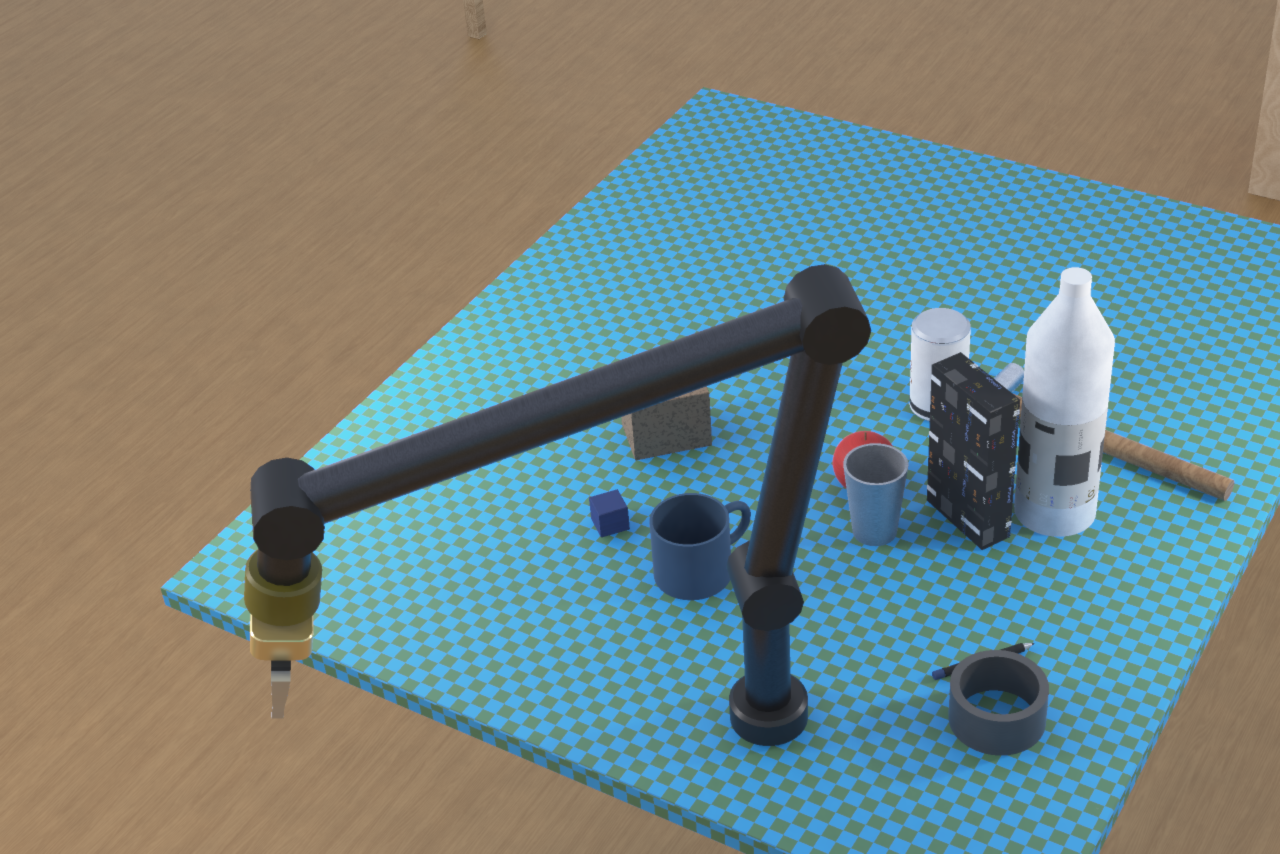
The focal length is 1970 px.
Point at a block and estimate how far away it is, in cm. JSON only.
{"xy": [609, 513], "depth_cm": 215.6}
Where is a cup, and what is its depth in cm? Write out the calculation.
Position in the image: (875, 491)
Endpoints: (875, 443), (875, 545)
Size in the image = 545 - 443 = 102 px
Actual size ~ 11.0 cm
Depth = focal length * actual size / size in the image = 1970 * 11.0 / 102 = 212.5 cm
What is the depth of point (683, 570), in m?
2.06
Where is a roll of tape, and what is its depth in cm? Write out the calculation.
Position in the image: (998, 726)
Endpoints: (995, 754), (1001, 650)
Size in the image = sqrt((1001 - 995)**2 + (754 - 650)**2) = 104 px
Actual size ~ 10.5 cm
Depth = focal length * actual size / size in the image = 1970 * 10.5 / 104 = 198.9 cm
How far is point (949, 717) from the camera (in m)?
1.93
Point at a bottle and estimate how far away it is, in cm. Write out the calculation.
Position in the image: (1064, 411)
Endpoints: (1022, 397), (1107, 406)
Size in the image = sqrt((1107 - 1022)**2 + (406 - 397)**2) = 85 px
Actual size ~ 8.7 cm
Depth = focal length * actual size / size in the image = 1970 * 8.7 / 85 = 201.6 cm
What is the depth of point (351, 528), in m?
2.21
